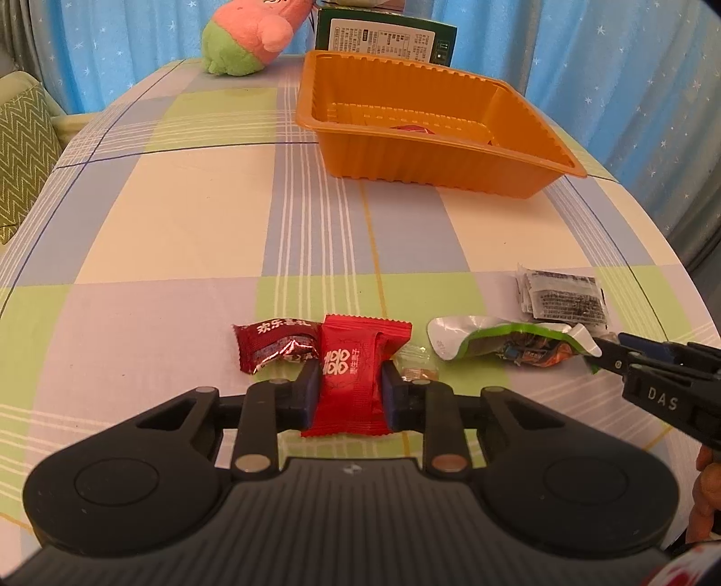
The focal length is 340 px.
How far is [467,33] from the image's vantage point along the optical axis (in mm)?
626

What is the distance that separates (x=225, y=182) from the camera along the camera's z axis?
266 mm

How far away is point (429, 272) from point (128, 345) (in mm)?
203

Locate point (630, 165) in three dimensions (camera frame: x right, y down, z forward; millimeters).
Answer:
(881, -379, 742)

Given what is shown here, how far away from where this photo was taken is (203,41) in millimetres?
405

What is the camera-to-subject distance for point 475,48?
25.46 inches

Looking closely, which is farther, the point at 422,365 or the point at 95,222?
the point at 95,222

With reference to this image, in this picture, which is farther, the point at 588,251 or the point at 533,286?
the point at 588,251

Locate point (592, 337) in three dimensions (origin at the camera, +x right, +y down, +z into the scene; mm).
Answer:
(164, 35, 185)

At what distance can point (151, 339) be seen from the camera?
171 millimetres

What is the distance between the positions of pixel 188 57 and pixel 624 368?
1.07 meters

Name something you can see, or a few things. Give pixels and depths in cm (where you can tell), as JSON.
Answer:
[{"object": "bright red snack packet", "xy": [353, 383], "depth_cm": 13.8}, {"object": "orange tray", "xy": [432, 157], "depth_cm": 25.6}, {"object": "green box", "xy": [383, 38], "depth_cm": 37.7}, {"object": "dark red candy", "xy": [275, 345], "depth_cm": 16.2}, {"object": "green cushion", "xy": [22, 148]}, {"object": "small clear-wrapped candy", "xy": [419, 365]}]

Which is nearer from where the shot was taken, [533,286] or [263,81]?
[533,286]

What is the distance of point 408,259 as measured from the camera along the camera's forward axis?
236 mm

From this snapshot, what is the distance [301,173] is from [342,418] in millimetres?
219

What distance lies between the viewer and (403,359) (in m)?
0.18

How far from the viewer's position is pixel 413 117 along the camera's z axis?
0.38 m

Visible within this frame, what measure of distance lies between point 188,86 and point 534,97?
820 mm
